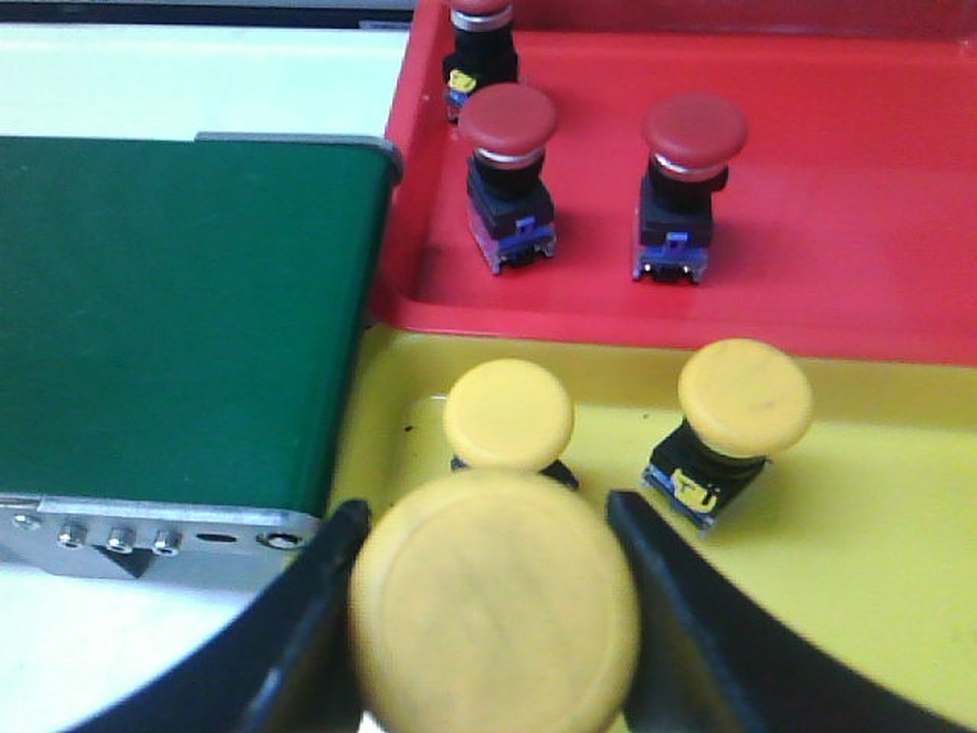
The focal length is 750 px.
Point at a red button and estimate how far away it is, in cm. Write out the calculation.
Location: (507, 118)
Opposite edges: (464, 106), (553, 131)
Size in pixels = √((553 - 464)² + (131 - 106)²) = 92 px
True size ≈ 3.6 cm
Depth = focal length · true size / size in pixels = 750 · 3.6 / 92 = 29.3 cm
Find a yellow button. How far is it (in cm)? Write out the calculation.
Location: (493, 602)
Opposite edges: (351, 600), (635, 600)
Size in pixels = 635 - 351 = 284 px
True size ≈ 3.3 cm
Depth = focal length · true size / size in pixels = 750 · 3.3 / 284 = 8.7 cm
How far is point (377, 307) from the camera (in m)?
0.294
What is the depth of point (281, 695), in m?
0.066
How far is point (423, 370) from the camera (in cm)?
29.7
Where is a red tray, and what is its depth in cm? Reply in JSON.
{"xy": [843, 255], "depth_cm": 33.9}
